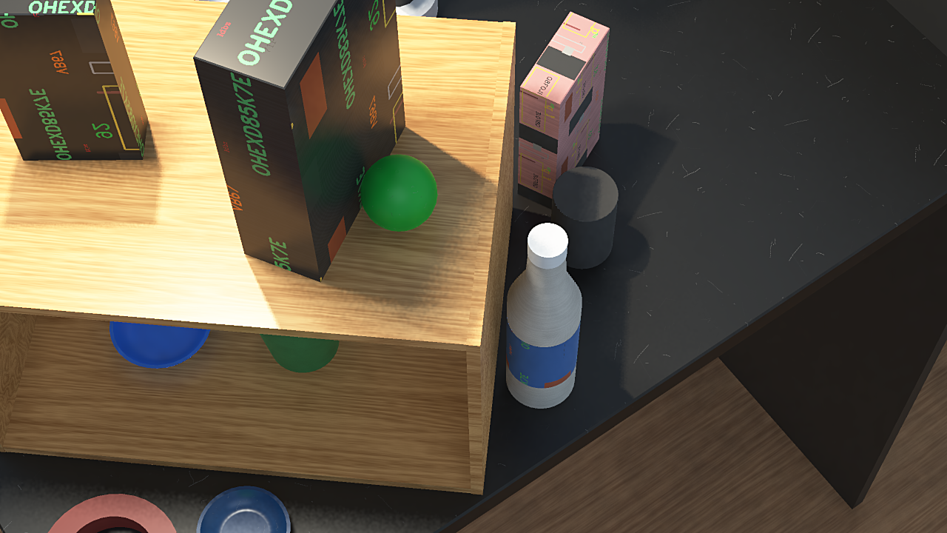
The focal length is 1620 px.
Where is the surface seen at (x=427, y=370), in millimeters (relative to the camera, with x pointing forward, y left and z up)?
(1405, 40, -90)

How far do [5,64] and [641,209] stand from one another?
622 millimetres

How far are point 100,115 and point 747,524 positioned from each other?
1.421 m

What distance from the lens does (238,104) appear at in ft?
3.240

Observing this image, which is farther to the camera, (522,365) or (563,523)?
(563,523)

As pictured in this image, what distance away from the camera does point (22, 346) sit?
140.3 centimetres

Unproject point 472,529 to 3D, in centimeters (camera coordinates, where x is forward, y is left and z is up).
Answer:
(232.2, 0.2, -37.7)

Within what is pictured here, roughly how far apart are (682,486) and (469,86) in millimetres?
1243

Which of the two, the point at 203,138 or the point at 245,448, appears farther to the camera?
the point at 245,448

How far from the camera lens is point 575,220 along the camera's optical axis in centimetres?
139.7

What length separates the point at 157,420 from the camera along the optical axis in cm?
138.4

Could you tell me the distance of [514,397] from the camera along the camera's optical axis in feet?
4.596

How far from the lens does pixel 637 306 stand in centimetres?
144.6

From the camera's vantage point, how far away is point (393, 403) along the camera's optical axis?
4.559ft

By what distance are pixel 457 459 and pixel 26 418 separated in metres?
0.371

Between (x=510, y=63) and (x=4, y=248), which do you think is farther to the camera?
(x=510, y=63)

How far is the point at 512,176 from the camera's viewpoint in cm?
143.8
